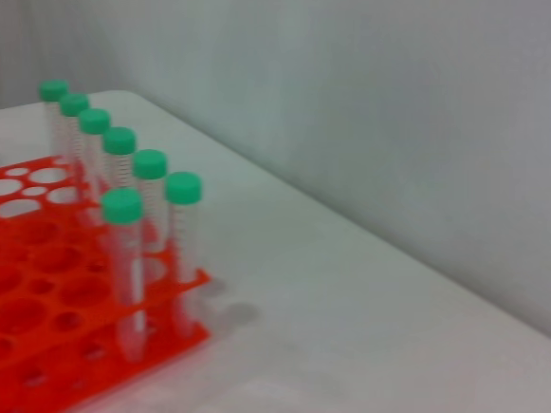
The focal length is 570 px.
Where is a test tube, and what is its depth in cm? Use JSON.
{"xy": [149, 161], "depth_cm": 33.4}
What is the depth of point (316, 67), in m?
0.517
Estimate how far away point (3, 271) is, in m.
0.353
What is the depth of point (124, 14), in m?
0.739
